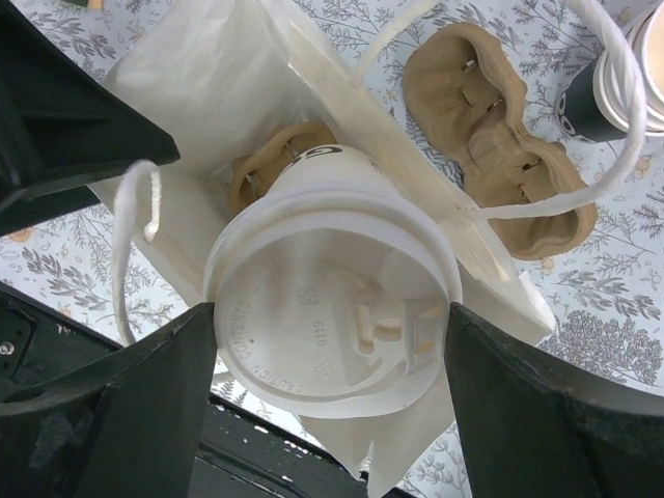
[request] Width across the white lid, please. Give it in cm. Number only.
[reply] 7.4
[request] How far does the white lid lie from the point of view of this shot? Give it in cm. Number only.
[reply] 13.4
